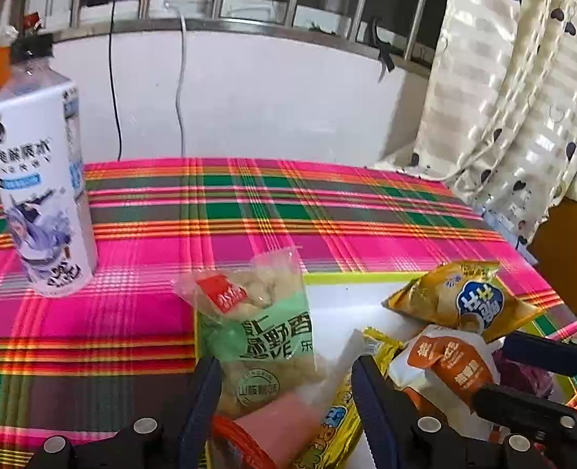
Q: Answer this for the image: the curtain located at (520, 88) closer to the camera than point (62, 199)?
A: No
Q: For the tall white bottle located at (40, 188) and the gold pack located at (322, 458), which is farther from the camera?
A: The tall white bottle
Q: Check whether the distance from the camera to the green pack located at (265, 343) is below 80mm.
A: No
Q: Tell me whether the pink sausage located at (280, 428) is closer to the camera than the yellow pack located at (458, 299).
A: Yes
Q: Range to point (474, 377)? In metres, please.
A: Approx. 0.129m
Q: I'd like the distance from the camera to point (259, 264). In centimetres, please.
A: Approx. 17.8cm
